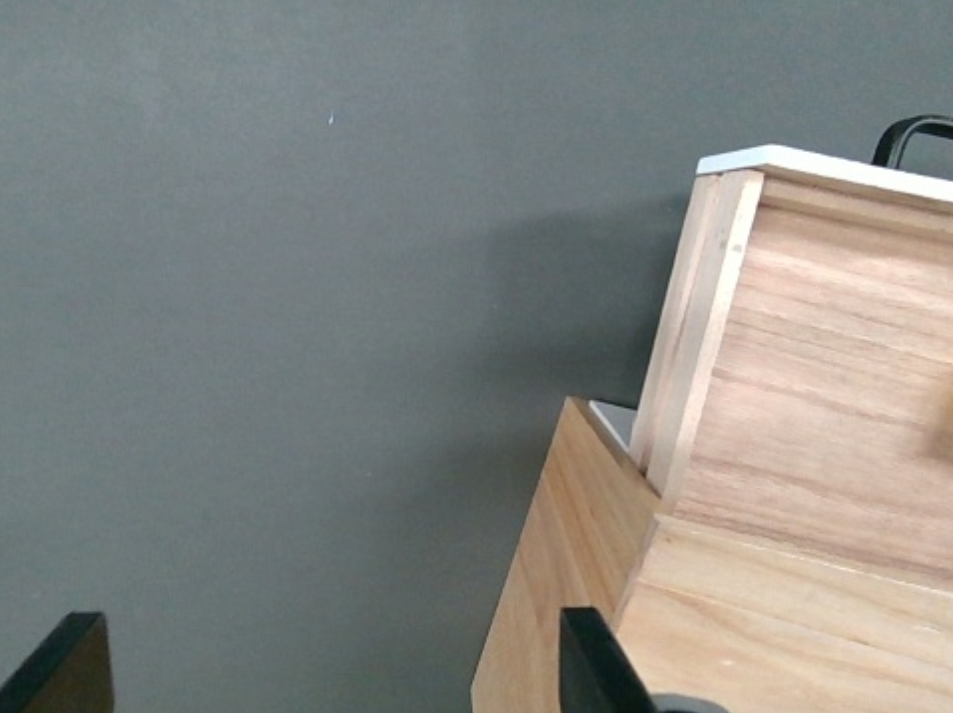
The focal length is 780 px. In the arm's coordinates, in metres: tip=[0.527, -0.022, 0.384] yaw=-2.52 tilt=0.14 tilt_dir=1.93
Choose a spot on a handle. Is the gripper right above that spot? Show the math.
Handle: pixel (942, 126)
Where the gripper would land: (392, 331)
Gap right in the image ≈ 0.275 m
Gap up in the image ≈ 0.124 m
Image right, in the arm's axes = (cos(yaw), sin(yaw)) = (cos(-2.52), sin(-2.52)) = (-0.813, -0.582)
Image up, in the arm's axes = (-sin(yaw), cos(yaw)) = (0.582, -0.813)
Move = gap right * image right + gap up * image up = 0.275 * (-0.813, -0.582) + 0.124 * (0.582, -0.813) = (-0.151, -0.261) m
Target = tip + move = (0.527, -0.022) + (-0.151, -0.261) = (0.376, -0.283) m
Length of the move = sqrt((-0.151)^2 + (-0.261)^2) = 0.302 m
Lined up (within 0.02 m)? 0.302 >= 0.02, so no
